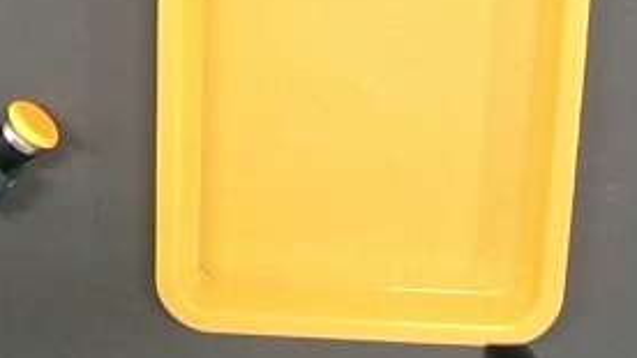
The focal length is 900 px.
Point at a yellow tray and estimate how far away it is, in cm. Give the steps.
Location: (377, 79)
Opposite edges: (158, 71), (585, 87)
Size in the image = √((585 − 158)² + (87 − 71)²) = 427 px
Real size ≈ 26.7 cm
Depth = focal length × real size ÷ size in the image = 900 × 26.7 ÷ 427 = 56.3 cm
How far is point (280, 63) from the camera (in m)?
0.586
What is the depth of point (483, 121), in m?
0.585
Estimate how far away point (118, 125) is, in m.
0.603
